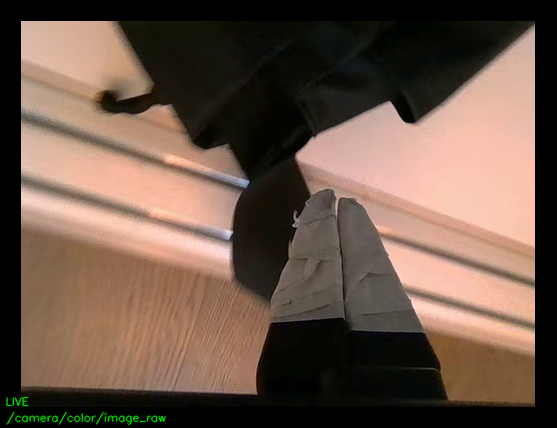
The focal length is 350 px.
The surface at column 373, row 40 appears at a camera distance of 0.201 m.
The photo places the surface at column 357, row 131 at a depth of 0.280 m.
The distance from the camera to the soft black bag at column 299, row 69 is 0.203 m.
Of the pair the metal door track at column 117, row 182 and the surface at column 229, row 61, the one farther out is the metal door track at column 117, row 182.
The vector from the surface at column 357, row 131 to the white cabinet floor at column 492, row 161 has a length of 0.134 m.
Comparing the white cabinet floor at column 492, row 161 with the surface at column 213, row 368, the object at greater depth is the surface at column 213, row 368.
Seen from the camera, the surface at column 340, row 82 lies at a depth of 0.210 m.
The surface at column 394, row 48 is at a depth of 0.202 m.
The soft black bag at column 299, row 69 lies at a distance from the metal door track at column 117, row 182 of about 0.160 m.
